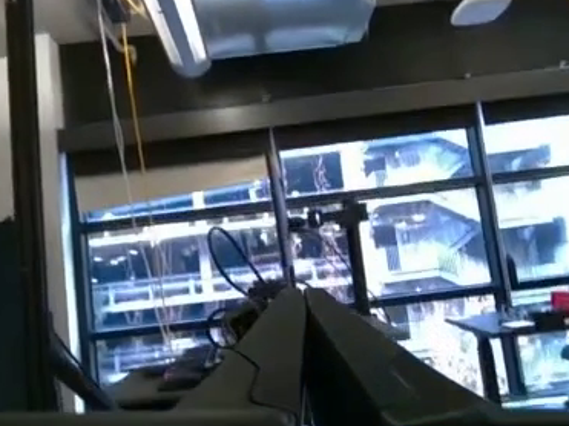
- the spot at pixel (197, 245) depth: 12.7 feet.
- the spot at pixel (101, 245) depth value: 12.8 feet.
- measured distance the spot at pixel (259, 140) to the spot at pixel (197, 245): 3.2 feet.
- point-to-point distance the spot at pixel (378, 152)–the spot at pixel (115, 287): 7.6 feet.
